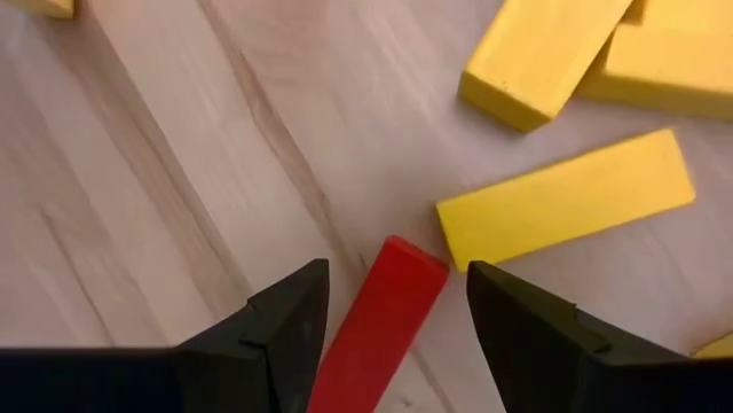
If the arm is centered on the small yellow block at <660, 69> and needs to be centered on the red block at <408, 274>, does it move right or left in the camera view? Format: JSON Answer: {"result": "left"}
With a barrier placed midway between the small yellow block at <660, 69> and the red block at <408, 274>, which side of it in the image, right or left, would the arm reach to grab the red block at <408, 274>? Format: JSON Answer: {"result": "left"}
